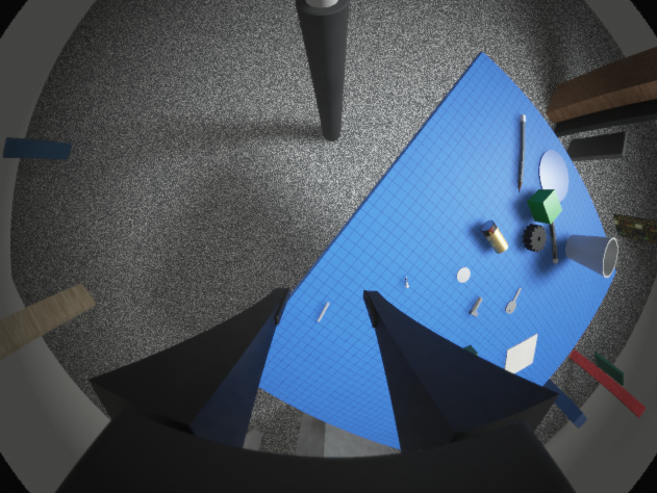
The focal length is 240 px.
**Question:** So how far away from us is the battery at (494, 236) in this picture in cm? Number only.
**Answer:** 31

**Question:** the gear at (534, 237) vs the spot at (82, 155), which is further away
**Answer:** spot at (82, 155)

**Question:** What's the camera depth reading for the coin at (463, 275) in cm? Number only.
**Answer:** 34

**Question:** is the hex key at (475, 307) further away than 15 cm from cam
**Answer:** Yes

